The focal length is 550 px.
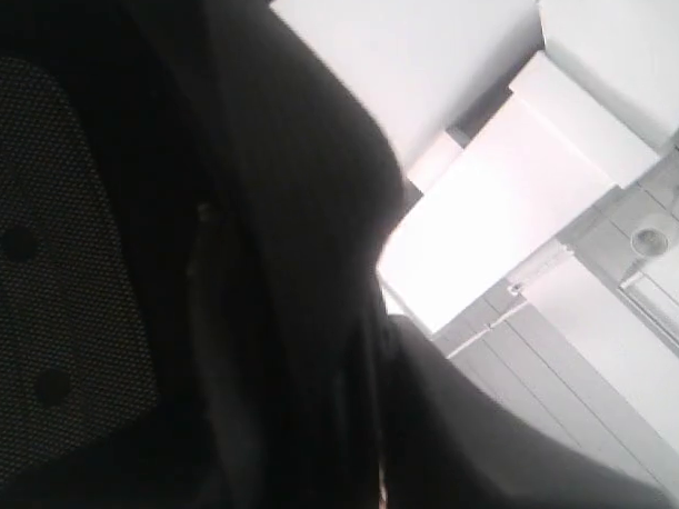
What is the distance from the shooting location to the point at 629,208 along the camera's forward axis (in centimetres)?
286.2

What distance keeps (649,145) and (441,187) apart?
94.5 cm

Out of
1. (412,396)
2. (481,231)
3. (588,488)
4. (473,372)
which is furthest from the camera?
(473,372)

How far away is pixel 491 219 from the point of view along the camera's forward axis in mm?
2563

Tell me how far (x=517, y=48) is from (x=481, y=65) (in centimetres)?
23.7

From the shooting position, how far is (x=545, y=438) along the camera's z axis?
7.3 cm

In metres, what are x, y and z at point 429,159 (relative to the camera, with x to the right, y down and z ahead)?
(0.467, -0.493, 2.818)

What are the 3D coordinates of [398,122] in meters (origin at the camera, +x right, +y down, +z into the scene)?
(0.247, -0.553, 2.271)

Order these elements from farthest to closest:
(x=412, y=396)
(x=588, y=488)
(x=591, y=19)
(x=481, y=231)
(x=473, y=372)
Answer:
(x=473, y=372)
(x=481, y=231)
(x=591, y=19)
(x=412, y=396)
(x=588, y=488)

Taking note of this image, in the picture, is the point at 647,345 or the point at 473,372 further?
the point at 473,372

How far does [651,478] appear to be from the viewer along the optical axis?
3.148 metres

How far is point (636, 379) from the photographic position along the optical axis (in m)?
2.497

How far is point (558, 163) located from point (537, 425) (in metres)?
1.921

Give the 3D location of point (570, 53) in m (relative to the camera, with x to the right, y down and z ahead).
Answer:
(0.858, -0.746, 2.025)

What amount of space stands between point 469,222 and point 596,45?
0.970 metres

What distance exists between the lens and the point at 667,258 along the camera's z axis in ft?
7.537

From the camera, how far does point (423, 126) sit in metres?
2.490

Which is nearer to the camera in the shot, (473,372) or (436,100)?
(436,100)

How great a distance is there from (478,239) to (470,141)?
0.504 meters

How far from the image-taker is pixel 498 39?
2.221m

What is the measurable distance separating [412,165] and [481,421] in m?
2.852

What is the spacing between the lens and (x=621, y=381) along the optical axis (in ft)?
8.361

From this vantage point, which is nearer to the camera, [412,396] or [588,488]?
[588,488]
